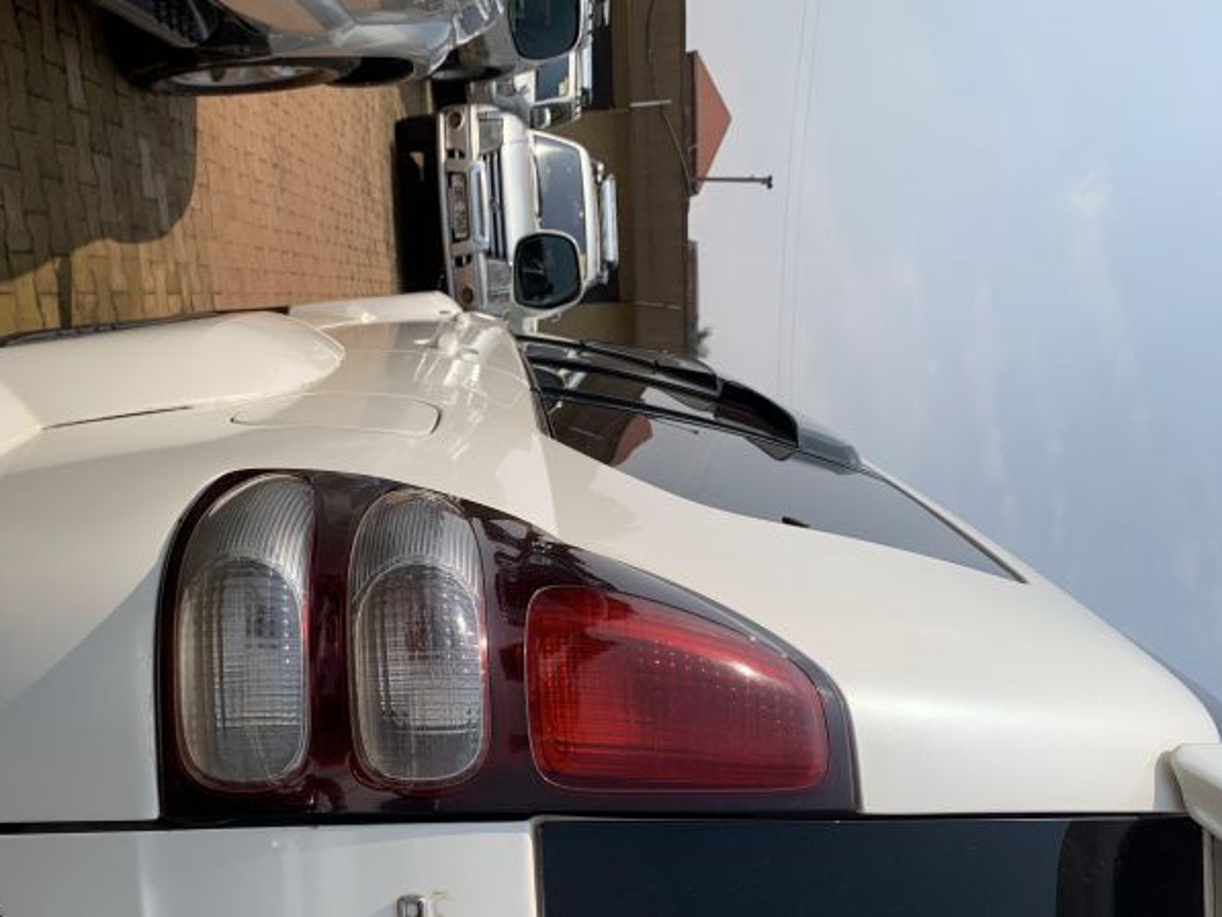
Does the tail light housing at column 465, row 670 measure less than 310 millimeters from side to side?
yep
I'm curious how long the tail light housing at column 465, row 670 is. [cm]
That's around 50.4 centimeters.
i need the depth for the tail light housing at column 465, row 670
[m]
Roughly 1.490 meters from the viewpoint.
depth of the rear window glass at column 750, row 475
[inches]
Roughly 79.3 inches.
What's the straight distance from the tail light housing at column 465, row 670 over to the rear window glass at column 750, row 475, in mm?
Around 625 millimeters.
